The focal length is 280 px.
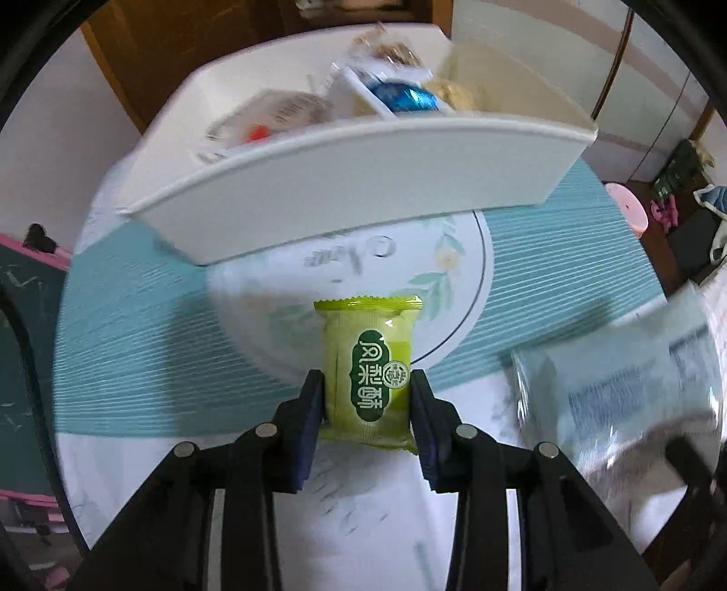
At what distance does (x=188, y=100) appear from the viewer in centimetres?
17.6

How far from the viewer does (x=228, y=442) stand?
142 millimetres

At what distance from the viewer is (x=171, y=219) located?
0.127 m

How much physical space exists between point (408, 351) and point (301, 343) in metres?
0.077

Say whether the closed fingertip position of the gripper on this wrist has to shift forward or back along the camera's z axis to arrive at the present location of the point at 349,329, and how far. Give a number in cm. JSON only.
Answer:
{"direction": "back", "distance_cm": 2.5}

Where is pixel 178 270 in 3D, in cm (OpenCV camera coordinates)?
(-14.7, -3.0, 18.9)

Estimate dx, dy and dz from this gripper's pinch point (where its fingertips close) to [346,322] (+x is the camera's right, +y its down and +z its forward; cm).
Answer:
(-0.6, -3.0, -2.5)

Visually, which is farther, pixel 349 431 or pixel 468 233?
pixel 468 233

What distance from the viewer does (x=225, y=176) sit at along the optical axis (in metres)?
0.111

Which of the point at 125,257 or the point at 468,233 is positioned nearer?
the point at 468,233

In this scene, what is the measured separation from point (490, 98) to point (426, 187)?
0.575ft

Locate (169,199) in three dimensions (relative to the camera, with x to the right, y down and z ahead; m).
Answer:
(-0.099, -0.056, 0.111)

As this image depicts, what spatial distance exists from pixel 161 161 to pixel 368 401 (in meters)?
0.218

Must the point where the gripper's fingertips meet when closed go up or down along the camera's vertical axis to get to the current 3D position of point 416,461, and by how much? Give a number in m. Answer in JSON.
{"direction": "down", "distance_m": 0.048}

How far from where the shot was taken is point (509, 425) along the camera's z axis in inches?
5.33

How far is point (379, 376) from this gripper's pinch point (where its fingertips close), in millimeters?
33

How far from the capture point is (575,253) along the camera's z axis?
170mm

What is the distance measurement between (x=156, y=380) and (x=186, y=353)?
3.6 cm

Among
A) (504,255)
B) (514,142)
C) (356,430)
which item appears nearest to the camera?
(356,430)

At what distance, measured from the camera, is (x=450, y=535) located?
0.114 metres

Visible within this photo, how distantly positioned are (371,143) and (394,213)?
0.064 meters

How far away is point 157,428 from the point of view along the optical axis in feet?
0.476

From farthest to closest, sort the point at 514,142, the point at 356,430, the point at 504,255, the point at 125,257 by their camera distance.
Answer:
the point at 125,257
the point at 504,255
the point at 514,142
the point at 356,430

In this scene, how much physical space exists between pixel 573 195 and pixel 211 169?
0.287 metres

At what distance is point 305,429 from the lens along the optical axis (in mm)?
77

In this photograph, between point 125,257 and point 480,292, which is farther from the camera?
point 125,257

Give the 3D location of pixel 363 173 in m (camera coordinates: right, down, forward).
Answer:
(0.001, -0.070, 0.134)
